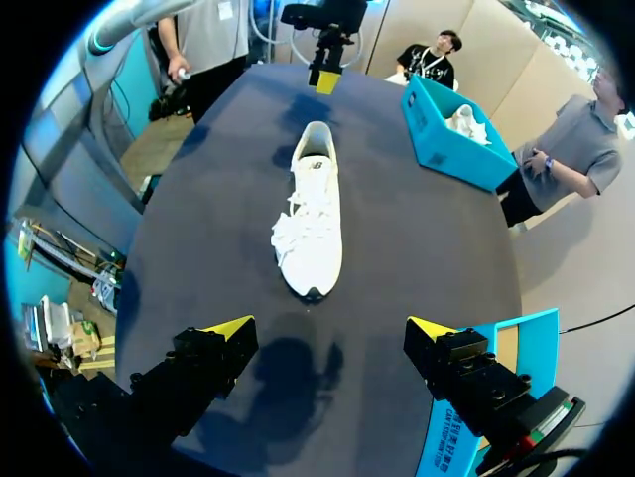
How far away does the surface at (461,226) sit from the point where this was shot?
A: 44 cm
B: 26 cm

A: 44 cm

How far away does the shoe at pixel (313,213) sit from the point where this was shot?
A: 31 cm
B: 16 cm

A: 31 cm

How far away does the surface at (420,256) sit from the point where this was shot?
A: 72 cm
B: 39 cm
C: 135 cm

B: 39 cm

